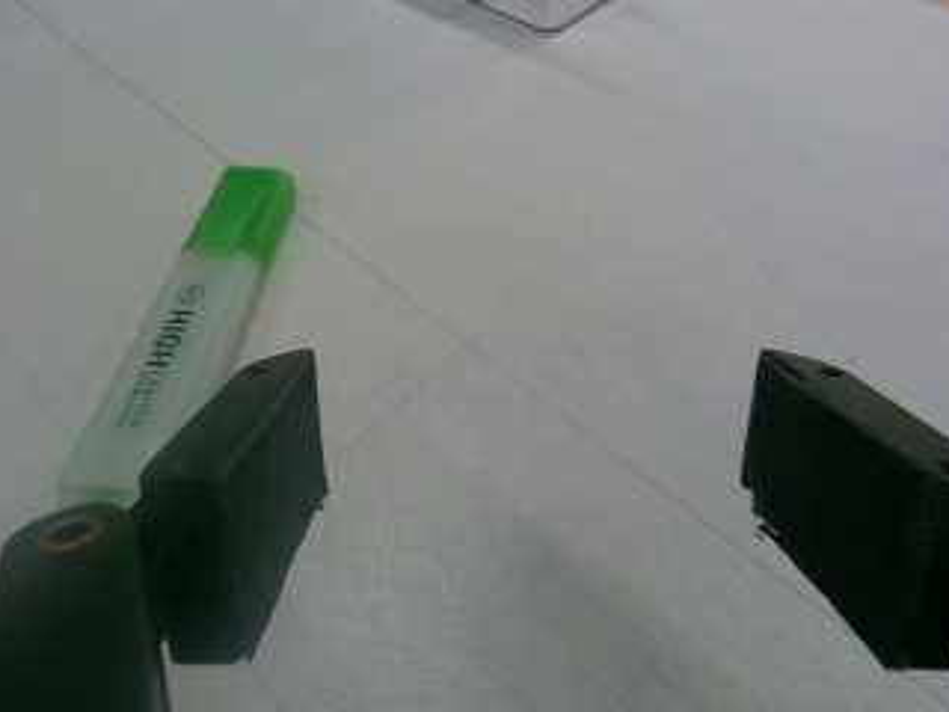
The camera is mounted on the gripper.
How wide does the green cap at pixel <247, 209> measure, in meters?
0.024 metres
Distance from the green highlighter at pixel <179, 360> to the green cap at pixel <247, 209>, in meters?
0.057 metres
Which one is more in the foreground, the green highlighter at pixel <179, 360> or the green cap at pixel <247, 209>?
The green highlighter
